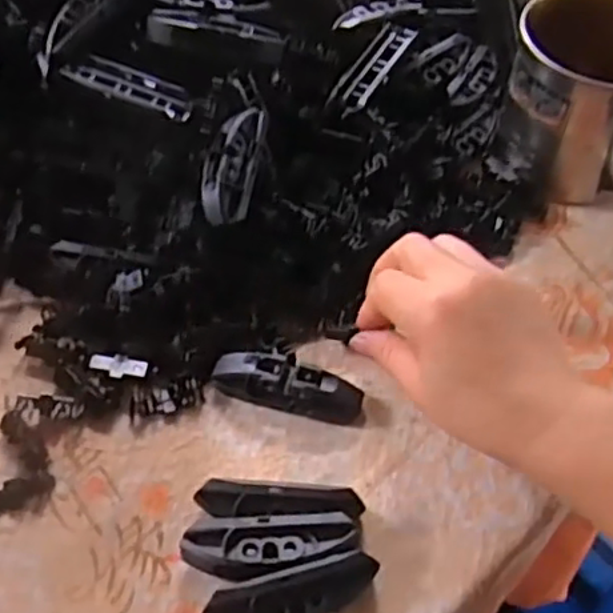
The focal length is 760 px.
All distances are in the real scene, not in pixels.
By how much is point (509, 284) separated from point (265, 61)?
0.189m

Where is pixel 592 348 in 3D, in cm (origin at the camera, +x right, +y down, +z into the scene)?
(14.9, 2.2, 39.0)

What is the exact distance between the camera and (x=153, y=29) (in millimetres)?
404

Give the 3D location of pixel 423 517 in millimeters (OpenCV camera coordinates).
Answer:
(52, 95, 337)

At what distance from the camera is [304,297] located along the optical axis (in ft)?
1.266

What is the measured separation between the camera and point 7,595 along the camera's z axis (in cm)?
31.3

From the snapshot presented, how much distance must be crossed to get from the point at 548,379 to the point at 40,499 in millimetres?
226

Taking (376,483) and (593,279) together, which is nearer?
(376,483)

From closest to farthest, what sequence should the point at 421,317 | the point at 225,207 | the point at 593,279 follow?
the point at 421,317, the point at 225,207, the point at 593,279

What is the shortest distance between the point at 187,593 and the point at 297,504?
0.058 metres

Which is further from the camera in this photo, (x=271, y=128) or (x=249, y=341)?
(x=271, y=128)

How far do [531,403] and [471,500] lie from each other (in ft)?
0.202

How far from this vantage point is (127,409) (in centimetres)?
36.1

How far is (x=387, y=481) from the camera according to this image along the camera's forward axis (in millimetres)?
347

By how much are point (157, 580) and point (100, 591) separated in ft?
0.077

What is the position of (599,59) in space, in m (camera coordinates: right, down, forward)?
(0.170, -0.143, 0.437)

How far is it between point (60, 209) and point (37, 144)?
0.036m

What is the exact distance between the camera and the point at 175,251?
0.380m

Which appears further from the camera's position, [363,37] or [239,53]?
[363,37]

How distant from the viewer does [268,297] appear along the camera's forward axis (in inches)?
15.09

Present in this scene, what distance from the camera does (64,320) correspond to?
384 mm

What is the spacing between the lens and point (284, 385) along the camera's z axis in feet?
1.182

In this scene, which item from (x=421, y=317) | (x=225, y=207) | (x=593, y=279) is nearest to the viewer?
(x=421, y=317)
